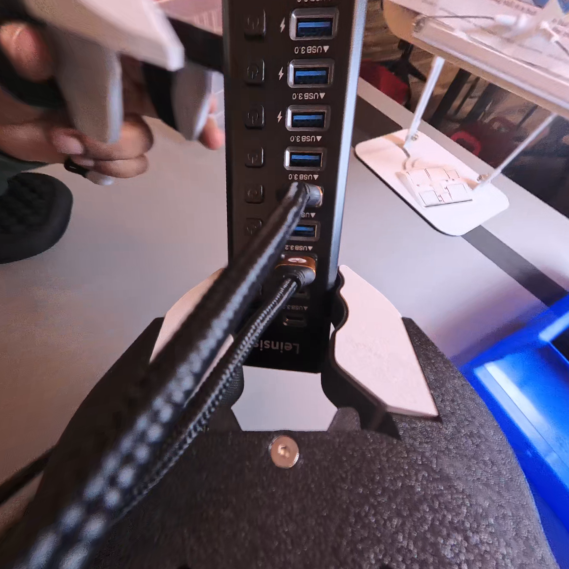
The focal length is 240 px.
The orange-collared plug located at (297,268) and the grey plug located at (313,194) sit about 31 millimetres from each other.
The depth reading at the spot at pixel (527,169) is 1650 millimetres.
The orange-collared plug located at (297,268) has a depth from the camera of 102 millimetres.
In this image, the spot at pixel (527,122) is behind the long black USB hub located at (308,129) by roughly 1956 millimetres.
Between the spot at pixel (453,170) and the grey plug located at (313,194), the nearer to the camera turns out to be the grey plug located at (313,194).
